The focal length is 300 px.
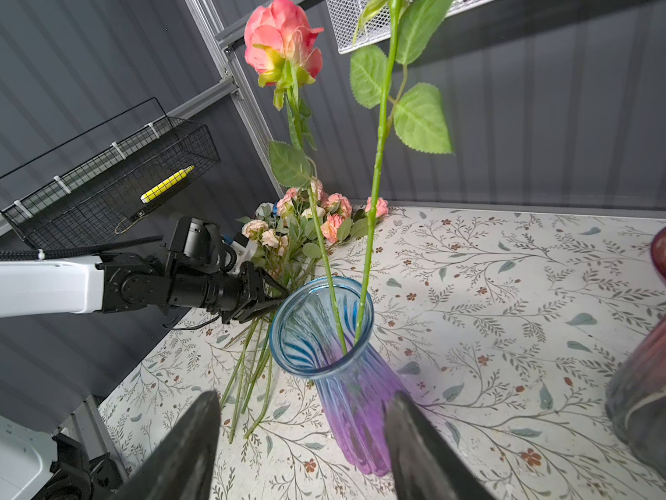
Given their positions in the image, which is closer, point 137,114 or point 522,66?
point 522,66

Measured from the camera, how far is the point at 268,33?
268 millimetres

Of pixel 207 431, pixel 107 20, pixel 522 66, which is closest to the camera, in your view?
pixel 207 431

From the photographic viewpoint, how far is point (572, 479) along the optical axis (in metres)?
0.319

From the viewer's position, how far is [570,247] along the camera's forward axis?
50.1 centimetres

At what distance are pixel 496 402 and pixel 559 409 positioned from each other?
0.059 metres

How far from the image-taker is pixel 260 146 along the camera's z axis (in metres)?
0.887

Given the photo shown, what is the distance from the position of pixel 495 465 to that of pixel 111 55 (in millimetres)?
910

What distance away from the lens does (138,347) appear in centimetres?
69.9

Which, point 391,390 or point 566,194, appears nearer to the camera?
point 391,390

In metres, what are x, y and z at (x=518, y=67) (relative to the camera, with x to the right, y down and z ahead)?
(0.287, -0.267, 0.483)

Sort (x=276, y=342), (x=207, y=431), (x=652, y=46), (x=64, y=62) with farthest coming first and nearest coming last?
(x=64, y=62), (x=652, y=46), (x=276, y=342), (x=207, y=431)

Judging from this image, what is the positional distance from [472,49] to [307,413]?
599 mm

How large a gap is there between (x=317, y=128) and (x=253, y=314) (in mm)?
500

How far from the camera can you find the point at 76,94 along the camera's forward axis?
53.4cm

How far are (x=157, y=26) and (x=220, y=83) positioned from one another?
172 mm

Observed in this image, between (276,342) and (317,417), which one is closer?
(276,342)

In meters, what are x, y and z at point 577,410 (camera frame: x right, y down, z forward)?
(0.262, 0.162, 0.355)

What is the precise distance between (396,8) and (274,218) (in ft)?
2.351

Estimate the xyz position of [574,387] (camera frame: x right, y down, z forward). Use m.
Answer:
(0.271, 0.145, 0.370)

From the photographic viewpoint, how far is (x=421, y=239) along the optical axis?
62.5cm

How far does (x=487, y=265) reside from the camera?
52.7 cm

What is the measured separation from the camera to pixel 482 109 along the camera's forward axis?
55.0cm
